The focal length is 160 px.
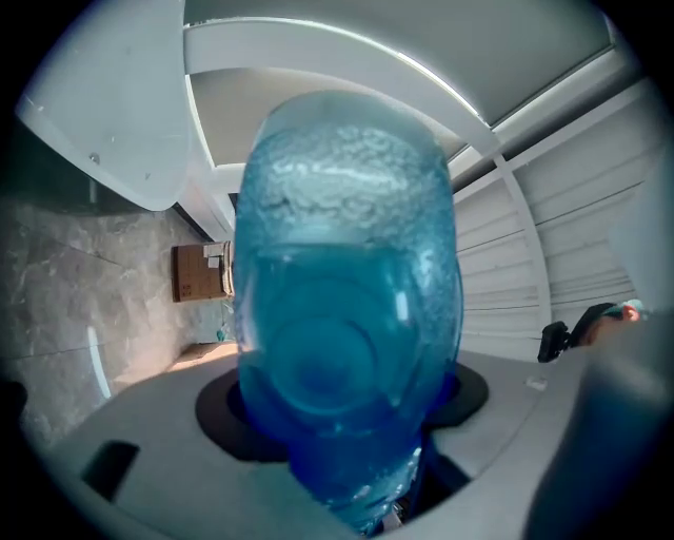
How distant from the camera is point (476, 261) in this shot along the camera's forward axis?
1484 millimetres

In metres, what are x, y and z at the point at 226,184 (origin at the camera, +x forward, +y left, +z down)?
(0.987, 0.909, -0.664)

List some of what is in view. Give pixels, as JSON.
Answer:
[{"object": "blue water jug", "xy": [349, 315]}]

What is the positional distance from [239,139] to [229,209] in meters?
0.787

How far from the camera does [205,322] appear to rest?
4.682ft

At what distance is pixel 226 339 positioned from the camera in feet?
6.199

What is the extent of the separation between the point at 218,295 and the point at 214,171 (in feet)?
3.264

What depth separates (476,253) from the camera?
1473 millimetres

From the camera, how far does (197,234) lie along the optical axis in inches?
54.10

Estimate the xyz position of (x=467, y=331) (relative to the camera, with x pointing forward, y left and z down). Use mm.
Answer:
(1586, -1517, 771)

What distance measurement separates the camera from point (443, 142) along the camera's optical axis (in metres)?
0.986

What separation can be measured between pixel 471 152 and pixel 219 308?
3.445m

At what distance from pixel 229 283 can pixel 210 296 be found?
19.2 cm

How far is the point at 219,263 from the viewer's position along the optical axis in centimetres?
107.1

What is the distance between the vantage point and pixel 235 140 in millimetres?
804
